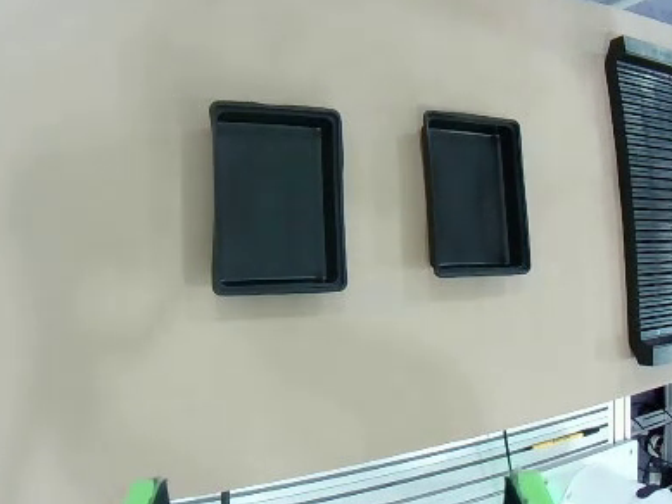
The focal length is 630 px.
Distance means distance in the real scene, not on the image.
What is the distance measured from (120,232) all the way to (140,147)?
0.283 feet

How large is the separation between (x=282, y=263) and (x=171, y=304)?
12.1 centimetres

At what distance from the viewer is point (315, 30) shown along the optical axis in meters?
0.67

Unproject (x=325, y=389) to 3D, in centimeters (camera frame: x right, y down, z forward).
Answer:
(-1.1, 14.5, 65.0)

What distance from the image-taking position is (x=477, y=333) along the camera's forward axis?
727 millimetres

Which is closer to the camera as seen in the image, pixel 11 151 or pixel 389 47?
pixel 11 151

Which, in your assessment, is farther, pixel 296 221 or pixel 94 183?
pixel 296 221

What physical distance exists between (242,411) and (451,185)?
1.152 ft

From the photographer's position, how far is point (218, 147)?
59.0 cm

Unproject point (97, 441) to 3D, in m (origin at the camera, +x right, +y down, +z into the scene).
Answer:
(-0.232, 0.181, 0.556)

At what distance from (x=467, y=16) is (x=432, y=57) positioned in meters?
0.09

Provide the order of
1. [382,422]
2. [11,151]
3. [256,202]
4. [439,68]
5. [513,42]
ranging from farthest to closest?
[513,42]
[439,68]
[382,422]
[256,202]
[11,151]

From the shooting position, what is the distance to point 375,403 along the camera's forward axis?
67.1cm

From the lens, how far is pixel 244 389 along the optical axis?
616mm

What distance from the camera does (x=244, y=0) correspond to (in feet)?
2.10

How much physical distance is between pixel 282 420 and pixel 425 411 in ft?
0.57

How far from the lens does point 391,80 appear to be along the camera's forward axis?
70.3 cm

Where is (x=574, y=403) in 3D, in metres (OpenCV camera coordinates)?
(0.323, 0.201, 0.783)

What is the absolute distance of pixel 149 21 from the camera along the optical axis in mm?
599

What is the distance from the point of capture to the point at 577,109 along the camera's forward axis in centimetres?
81.5

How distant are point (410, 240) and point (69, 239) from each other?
365mm

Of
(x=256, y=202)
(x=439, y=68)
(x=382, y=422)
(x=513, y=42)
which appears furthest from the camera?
(x=513, y=42)

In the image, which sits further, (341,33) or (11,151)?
(341,33)
